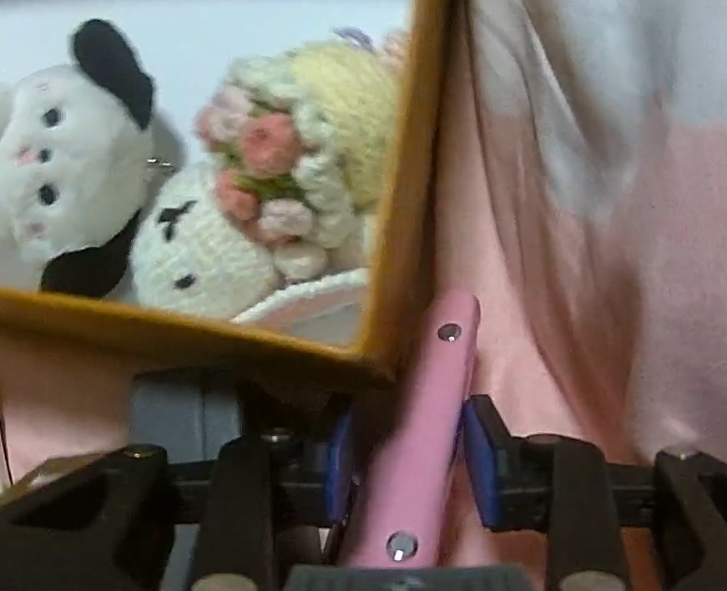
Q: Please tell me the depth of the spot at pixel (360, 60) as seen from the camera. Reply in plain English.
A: The camera's distance to the spot at pixel (360, 60) comes out to 18.6 centimetres.
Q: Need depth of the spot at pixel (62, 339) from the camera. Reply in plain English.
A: The estimated depth of the spot at pixel (62, 339) from the camera is 23.3 centimetres.
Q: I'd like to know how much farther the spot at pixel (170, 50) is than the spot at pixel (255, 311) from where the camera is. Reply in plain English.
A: The depth of the spot at pixel (170, 50) exceeds that of the spot at pixel (255, 311) by 9.4 centimetres.
